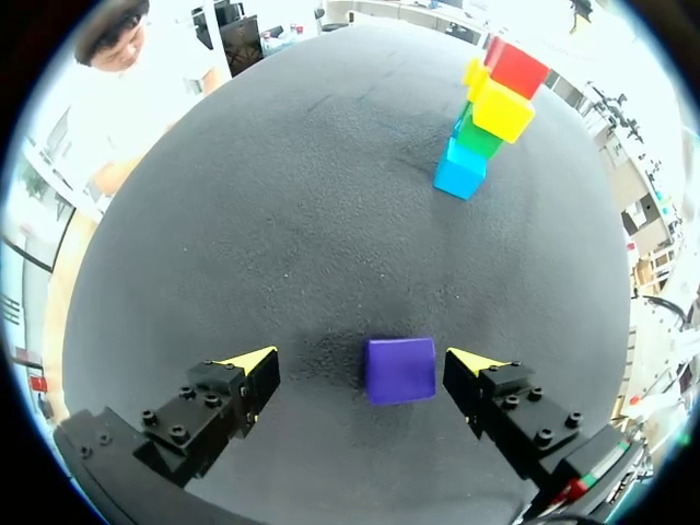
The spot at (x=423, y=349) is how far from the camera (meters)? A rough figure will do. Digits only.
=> 0.10
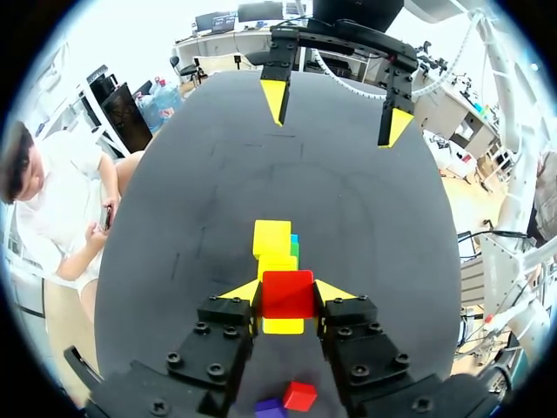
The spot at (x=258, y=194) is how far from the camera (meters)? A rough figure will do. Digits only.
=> 0.27
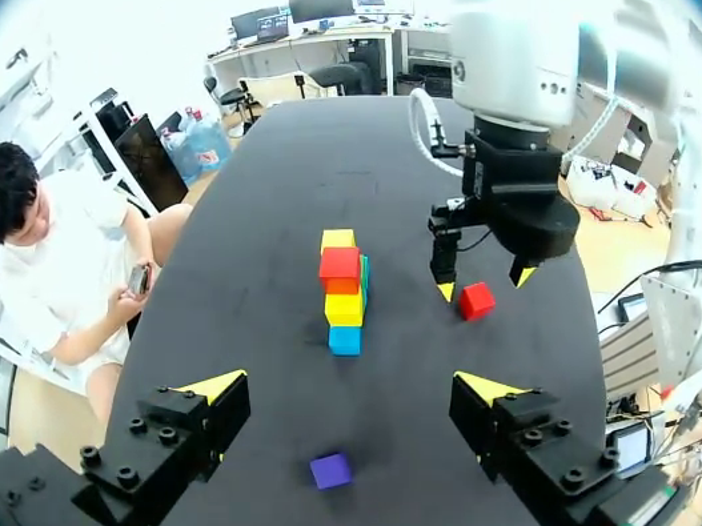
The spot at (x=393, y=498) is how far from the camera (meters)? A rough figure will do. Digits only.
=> 0.20
